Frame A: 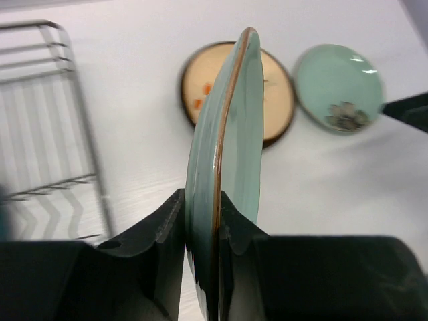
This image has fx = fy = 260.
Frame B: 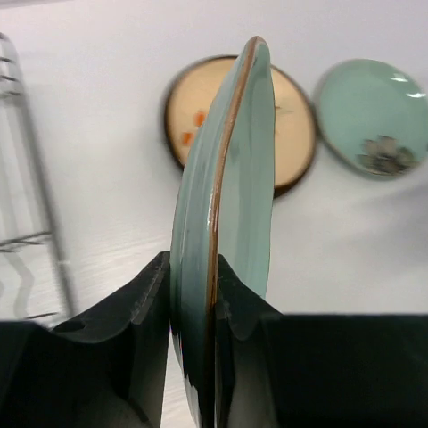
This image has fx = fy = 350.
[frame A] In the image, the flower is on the right.
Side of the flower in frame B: right.
